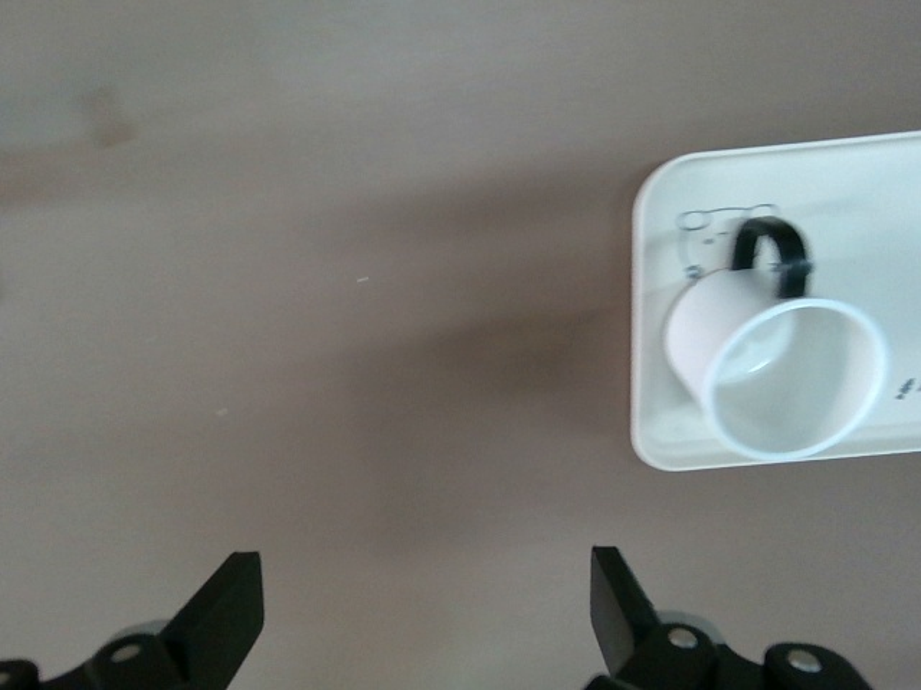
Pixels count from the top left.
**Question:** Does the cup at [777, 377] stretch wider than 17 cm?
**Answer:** No.

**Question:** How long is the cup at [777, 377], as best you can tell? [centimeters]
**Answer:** Around 11.9 cm long.

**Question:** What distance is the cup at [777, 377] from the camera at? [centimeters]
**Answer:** That's 38.2 cm.

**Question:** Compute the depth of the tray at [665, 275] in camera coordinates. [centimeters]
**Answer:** About 35.3 cm.

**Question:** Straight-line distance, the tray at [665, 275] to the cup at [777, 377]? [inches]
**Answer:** Straight line: 4.5 in.

